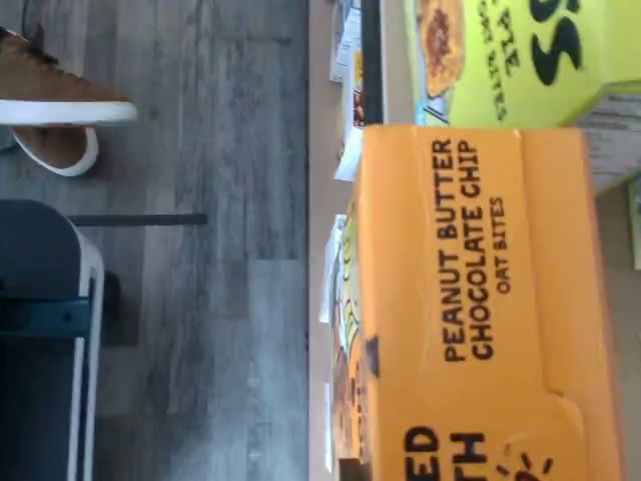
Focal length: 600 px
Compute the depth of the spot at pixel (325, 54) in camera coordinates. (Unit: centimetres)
107 centimetres
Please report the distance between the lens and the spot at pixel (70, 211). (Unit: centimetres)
103 centimetres
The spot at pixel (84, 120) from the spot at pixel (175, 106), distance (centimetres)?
25 centimetres
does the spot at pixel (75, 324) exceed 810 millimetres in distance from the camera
nope
